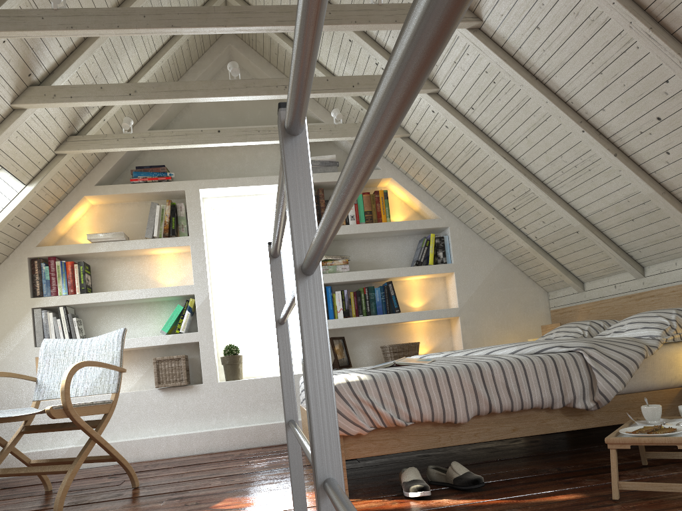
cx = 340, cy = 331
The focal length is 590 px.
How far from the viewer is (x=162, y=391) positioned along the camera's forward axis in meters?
3.87

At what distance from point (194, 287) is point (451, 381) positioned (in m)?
2.28

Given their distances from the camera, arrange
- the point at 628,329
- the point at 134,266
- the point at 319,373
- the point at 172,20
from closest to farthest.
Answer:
the point at 319,373 < the point at 172,20 < the point at 628,329 < the point at 134,266

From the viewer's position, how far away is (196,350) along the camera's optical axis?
162 inches

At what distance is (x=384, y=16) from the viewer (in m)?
2.42

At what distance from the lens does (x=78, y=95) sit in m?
2.81

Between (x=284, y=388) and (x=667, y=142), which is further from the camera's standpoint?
(x=667, y=142)

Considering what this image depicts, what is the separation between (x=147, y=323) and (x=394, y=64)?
162 inches

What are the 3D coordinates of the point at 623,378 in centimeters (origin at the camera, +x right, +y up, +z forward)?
(107, -18, 223)

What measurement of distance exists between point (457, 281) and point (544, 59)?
6.34ft

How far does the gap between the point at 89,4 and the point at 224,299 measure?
6.64ft

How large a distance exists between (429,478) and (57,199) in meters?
3.02

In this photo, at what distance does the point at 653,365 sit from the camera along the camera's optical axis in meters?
2.40

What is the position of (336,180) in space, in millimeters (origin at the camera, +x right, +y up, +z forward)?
(-35, 1064, 4127)

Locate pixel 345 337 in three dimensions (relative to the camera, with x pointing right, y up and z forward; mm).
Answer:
(36, -40, 4273)

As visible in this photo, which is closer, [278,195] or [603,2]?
[278,195]

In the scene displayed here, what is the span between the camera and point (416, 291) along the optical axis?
4.37 metres

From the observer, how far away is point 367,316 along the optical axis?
13.4 feet

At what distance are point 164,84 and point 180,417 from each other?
2.06 m

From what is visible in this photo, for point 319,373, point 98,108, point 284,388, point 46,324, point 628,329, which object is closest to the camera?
point 319,373

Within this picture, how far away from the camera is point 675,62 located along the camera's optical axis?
2.00 meters

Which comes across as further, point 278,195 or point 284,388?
point 284,388

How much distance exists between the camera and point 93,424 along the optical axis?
2.73 metres
